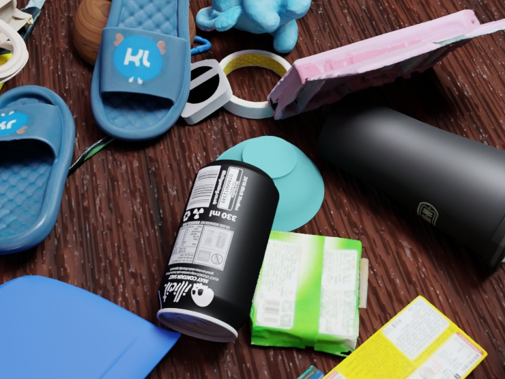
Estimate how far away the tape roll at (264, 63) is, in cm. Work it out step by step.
Edges: (220, 66), (291, 66)
Real size: about 8.1 cm
Size in pixels = 291 - 220 = 71 px
Focal length: about 630 px
Distance from the camera = focal length * real size / size in pixels = 630 * 8.1 / 71 = 71.9 cm
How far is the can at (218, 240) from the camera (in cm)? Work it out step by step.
Edges: (243, 162), (196, 338)
Real size: about 16.0 cm
Size in pixels = sqrt((243 - 196)^2 + (338 - 162)^2) = 182 px
Distance from the camera = focal length * real size / size in pixels = 630 * 16.0 / 182 = 55.4 cm
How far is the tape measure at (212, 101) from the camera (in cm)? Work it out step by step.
Edges: (197, 61), (197, 123)
Real size: about 6.8 cm
Size in pixels = 123 - 61 = 62 px
Distance from the camera = focal length * real size / size in pixels = 630 * 6.8 / 62 = 69.1 cm
